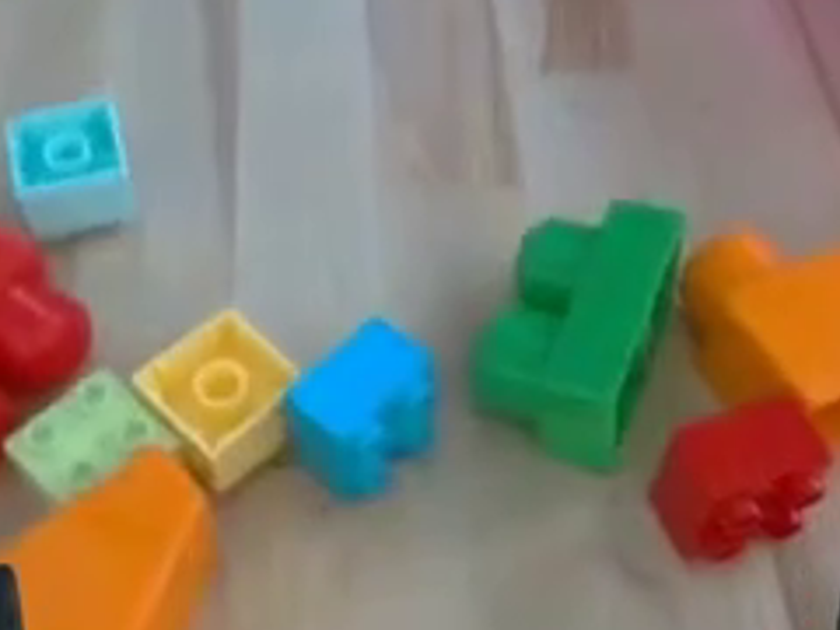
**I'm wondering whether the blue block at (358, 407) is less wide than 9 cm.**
yes

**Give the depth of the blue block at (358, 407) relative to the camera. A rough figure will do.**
27 cm

